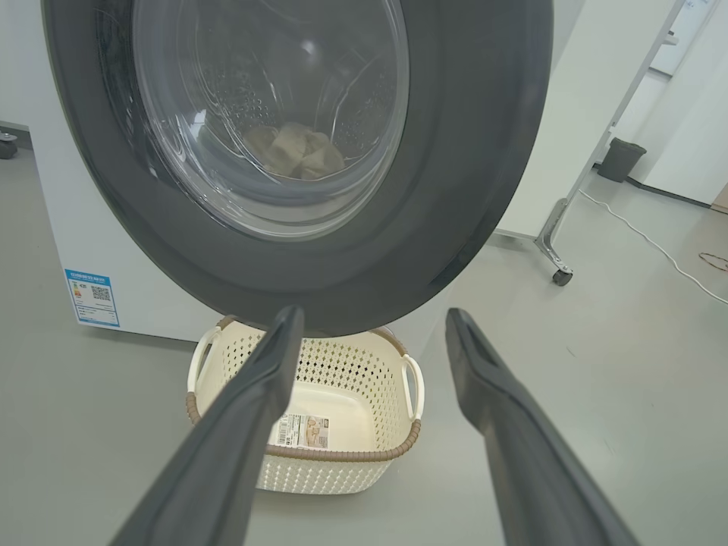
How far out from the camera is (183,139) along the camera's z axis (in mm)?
432

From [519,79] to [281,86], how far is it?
31.9 centimetres

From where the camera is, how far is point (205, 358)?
481 millimetres

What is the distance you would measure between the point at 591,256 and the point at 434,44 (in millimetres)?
1512

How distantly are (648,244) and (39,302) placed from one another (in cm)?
237.5

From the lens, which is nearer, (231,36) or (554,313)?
(231,36)

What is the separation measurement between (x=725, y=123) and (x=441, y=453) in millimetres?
3942

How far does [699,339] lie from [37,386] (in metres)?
1.651

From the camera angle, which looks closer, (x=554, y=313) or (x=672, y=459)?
(x=672, y=459)

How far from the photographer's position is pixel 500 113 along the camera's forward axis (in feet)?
0.728

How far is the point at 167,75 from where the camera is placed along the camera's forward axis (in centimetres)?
39.8

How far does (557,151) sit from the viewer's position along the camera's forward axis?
1.106 metres

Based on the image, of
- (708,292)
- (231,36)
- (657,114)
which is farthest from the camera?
(657,114)

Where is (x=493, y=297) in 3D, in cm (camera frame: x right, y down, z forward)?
(36.1, 7.0, 101.2)

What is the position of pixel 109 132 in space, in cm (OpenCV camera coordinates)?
(-27.7, -15.3, 39.4)

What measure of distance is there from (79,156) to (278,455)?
0.413m

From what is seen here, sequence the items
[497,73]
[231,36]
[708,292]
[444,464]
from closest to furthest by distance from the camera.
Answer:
[497,73] < [231,36] < [444,464] < [708,292]

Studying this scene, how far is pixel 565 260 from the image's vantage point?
1.360 m

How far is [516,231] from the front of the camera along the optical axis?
1273 mm

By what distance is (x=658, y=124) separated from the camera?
3.002 m

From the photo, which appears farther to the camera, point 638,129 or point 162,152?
point 638,129

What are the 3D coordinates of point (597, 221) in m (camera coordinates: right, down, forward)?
(1.275, -0.280, 1.939)

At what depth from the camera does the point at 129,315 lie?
1.885 ft
